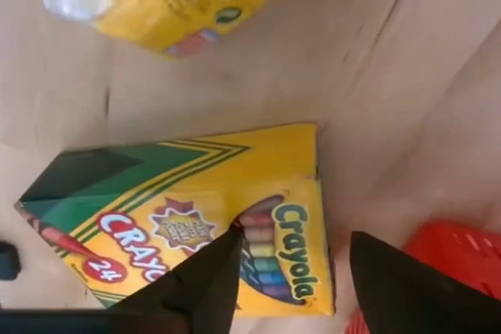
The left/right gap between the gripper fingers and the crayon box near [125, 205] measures 54 mm to the left.
